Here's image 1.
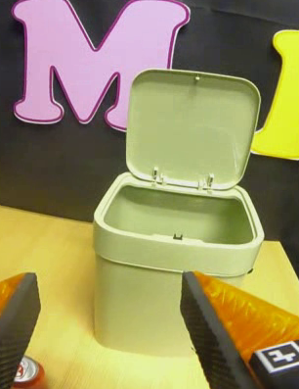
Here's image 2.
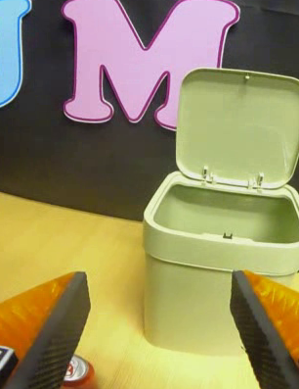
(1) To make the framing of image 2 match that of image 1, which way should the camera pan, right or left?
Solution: right
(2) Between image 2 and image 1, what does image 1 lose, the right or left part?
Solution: left
